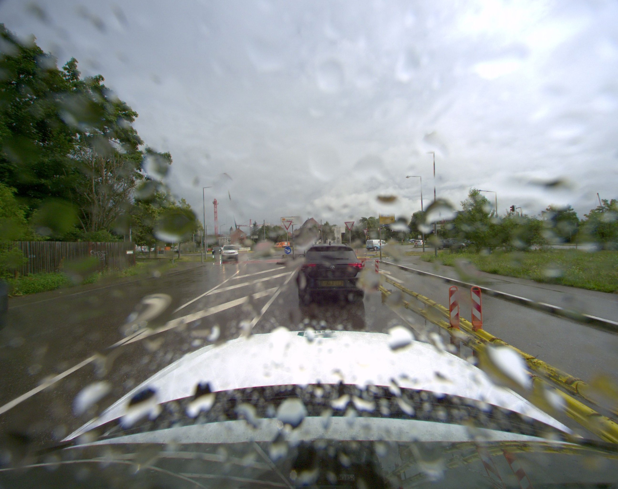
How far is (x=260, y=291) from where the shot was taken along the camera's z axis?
7.58m

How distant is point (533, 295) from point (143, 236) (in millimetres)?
43455

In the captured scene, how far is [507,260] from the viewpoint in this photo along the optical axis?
42.9 feet

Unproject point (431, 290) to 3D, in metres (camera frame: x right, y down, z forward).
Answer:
(2.10, 0.83, 4.11)

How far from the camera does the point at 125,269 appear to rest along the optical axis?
14.4 metres

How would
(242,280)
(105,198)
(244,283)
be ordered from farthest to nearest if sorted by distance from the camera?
(105,198), (242,280), (244,283)

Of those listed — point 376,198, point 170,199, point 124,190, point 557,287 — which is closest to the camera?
point 557,287

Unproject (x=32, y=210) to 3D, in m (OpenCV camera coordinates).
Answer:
(-14.77, -1.68, 12.18)

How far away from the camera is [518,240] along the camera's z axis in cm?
2035

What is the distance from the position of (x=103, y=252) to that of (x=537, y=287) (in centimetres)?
1945

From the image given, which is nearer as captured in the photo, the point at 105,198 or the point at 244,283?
the point at 244,283

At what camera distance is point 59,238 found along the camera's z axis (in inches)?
447

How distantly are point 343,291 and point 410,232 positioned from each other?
18.3 meters

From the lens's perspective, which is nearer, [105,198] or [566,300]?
[566,300]

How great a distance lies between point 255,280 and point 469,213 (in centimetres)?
2114

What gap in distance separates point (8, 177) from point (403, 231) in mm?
26658

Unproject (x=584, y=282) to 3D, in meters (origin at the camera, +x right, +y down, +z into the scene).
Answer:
(7.70, 1.09, 6.55)

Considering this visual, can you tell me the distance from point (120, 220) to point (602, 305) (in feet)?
66.3

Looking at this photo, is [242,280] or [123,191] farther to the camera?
[123,191]

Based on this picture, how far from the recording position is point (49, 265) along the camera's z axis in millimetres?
10167

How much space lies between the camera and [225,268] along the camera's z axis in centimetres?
2792

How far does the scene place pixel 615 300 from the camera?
5149mm

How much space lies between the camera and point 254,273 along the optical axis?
12964mm
